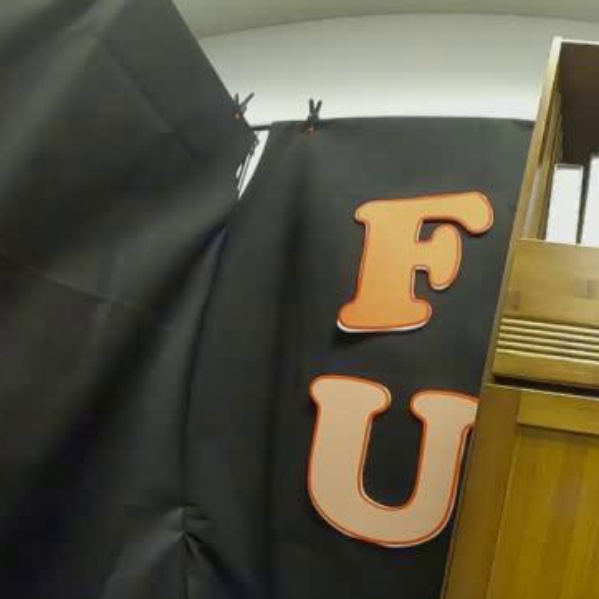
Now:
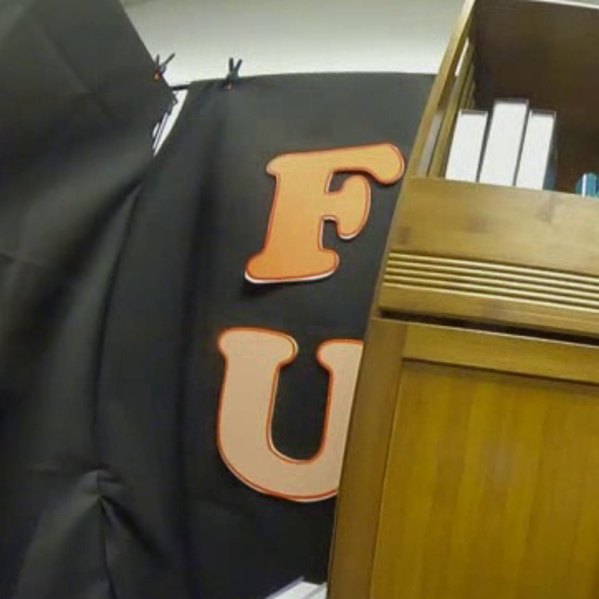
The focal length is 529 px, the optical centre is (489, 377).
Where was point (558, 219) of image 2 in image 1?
out of view
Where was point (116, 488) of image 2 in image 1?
[201, 525]
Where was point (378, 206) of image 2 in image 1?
[470, 257]
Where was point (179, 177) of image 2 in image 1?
[266, 221]
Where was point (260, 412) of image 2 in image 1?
[352, 459]
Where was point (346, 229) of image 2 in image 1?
[438, 279]
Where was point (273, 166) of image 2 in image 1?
[362, 212]
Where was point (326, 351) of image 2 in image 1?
[420, 402]
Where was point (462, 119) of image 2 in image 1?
[558, 175]
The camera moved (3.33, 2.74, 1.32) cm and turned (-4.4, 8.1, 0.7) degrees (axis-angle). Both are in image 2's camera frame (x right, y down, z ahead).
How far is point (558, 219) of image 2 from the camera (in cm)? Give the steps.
Same point in image 1: out of view, so can't triangulate
Estimated depth ≈ 46.3 cm
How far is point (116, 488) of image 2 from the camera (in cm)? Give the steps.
Same point in image 1: (201, 525)
Lens distortion: too large to triangulate
Estimated depth ≈ 75.6 cm
